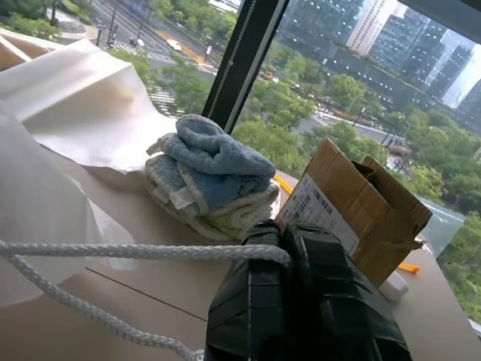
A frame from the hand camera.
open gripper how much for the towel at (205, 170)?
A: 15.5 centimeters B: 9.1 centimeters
B: 9.1 centimeters

